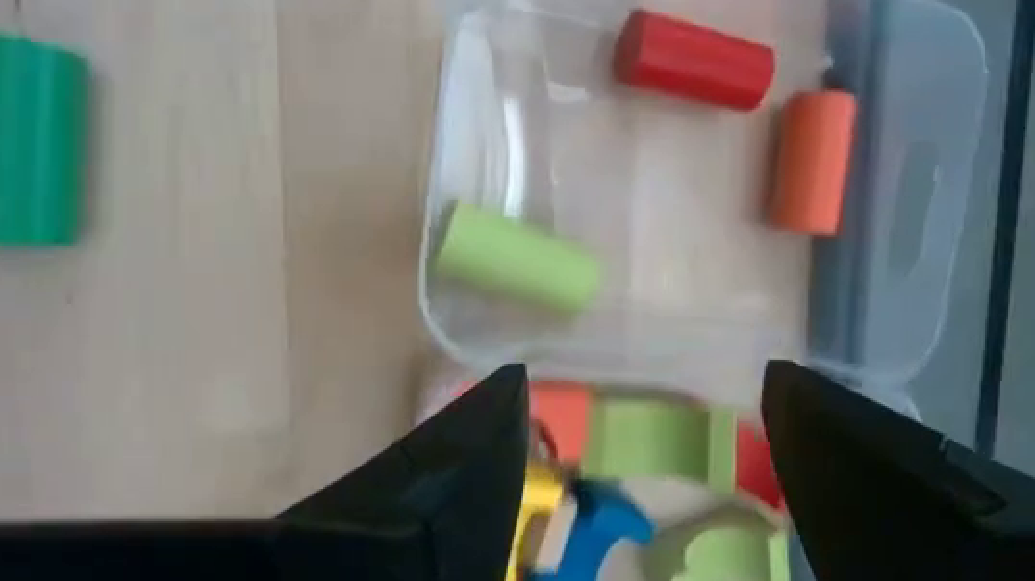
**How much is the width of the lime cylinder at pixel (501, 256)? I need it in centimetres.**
2.6

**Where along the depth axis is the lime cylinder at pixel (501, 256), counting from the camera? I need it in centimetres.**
23.1

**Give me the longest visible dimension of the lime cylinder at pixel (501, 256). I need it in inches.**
2.4

